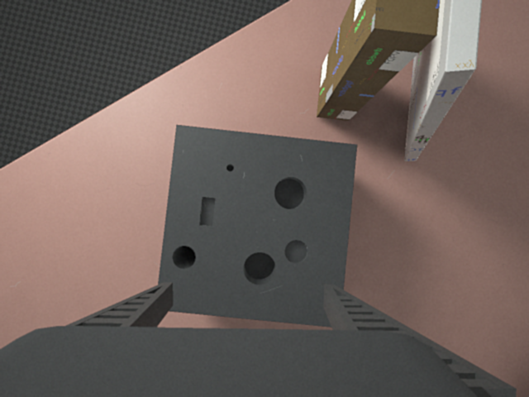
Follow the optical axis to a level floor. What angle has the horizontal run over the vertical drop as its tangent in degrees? 2
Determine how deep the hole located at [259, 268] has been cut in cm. 1.4
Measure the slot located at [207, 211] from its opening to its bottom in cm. 0.3
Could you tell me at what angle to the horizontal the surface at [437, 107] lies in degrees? 90
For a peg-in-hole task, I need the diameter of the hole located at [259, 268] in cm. 2.2
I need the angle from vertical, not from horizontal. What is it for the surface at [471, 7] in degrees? 66
